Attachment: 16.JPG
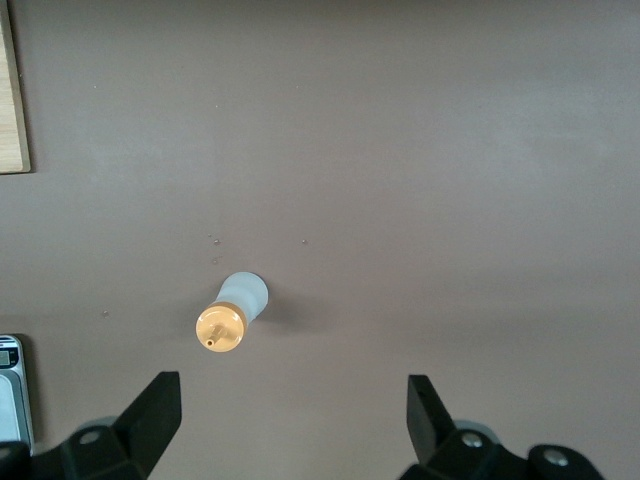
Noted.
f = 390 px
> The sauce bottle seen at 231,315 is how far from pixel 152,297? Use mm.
The distance of pixel 152,297 from the sauce bottle seen at 231,315 is about 226 mm.
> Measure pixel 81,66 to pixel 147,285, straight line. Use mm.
The vector from pixel 81,66 to pixel 147,285 has a length of 328 mm.
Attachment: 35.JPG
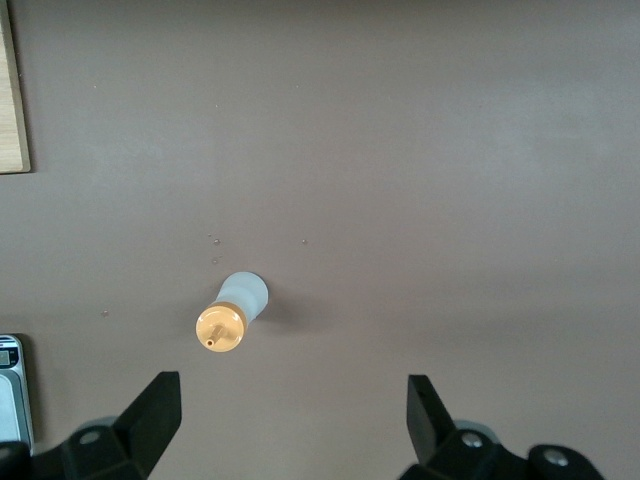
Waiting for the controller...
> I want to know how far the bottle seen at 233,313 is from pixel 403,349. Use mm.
The bottle seen at 233,313 and pixel 403,349 are 293 mm apart.
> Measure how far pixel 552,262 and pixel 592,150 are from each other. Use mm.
A string stretched from pixel 552,262 to pixel 592,150 would measure 173 mm.
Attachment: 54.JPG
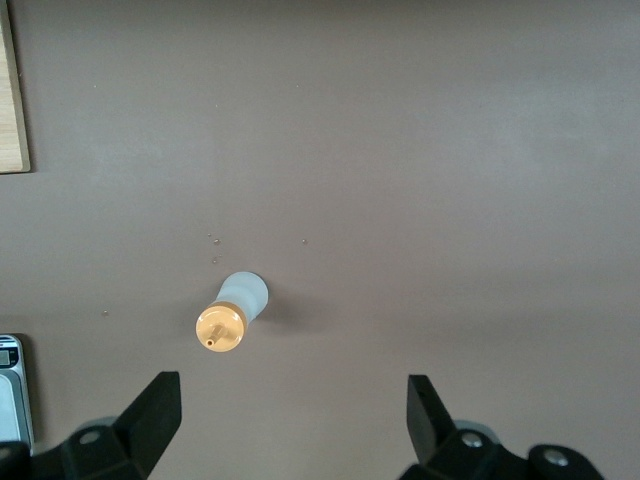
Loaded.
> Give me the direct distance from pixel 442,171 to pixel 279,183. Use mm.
Going straight from pixel 442,171 to pixel 279,183 covers 238 mm.
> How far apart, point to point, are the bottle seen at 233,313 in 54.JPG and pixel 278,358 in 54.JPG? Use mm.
As the crow flies, the bottle seen at 233,313 in 54.JPG to pixel 278,358 in 54.JPG is 201 mm.
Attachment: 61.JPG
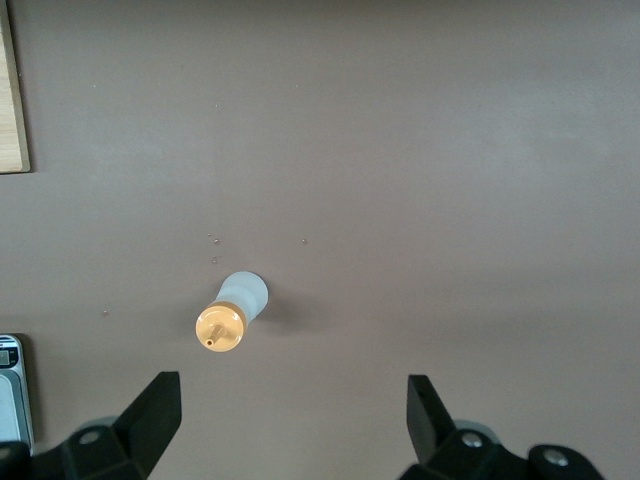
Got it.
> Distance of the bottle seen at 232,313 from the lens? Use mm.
The distance between the camera and the bottle seen at 232,313 comes out to 425 mm.
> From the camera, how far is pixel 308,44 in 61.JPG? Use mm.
From where the picture was taken, pixel 308,44 in 61.JPG is about 544 mm away.
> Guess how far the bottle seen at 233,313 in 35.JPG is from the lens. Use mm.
The distance between the camera and the bottle seen at 233,313 in 35.JPG comes out to 425 mm.
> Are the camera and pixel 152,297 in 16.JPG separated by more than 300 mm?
Yes.
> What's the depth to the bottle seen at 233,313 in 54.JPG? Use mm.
Looking through the camera, the bottle seen at 233,313 in 54.JPG is about 425 mm away.
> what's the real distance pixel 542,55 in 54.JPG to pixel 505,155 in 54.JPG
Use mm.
Pixel 505,155 in 54.JPG lies at a distance from pixel 542,55 in 54.JPG of about 148 mm.
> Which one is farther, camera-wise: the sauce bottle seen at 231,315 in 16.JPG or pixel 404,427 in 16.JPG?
In terms of distance to the camera, between the sauce bottle seen at 231,315 in 16.JPG and pixel 404,427 in 16.JPG the larger belongs to pixel 404,427 in 16.JPG.
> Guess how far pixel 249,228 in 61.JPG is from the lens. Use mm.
From the lens, pixel 249,228 in 61.JPG is about 573 mm away.
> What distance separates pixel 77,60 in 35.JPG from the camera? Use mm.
The range from the camera to pixel 77,60 in 35.JPG is 546 mm.
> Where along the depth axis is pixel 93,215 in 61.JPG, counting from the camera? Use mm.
The z-distance from the camera to pixel 93,215 in 61.JPG is 571 mm.
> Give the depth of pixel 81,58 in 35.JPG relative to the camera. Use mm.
The distance between the lens and pixel 81,58 in 35.JPG is 546 mm.
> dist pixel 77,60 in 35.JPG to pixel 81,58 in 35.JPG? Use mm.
A string stretched from pixel 77,60 in 35.JPG to pixel 81,58 in 35.JPG would measure 6 mm.
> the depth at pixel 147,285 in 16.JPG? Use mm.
Measured from the camera, pixel 147,285 in 16.JPG is 583 mm away.
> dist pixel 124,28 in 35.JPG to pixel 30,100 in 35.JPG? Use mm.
Pixel 30,100 in 35.JPG lies at a distance from pixel 124,28 in 35.JPG of about 172 mm.
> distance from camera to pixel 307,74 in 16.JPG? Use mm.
The photo places pixel 307,74 in 16.JPG at a depth of 549 mm.
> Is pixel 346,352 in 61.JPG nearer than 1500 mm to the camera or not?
Yes.
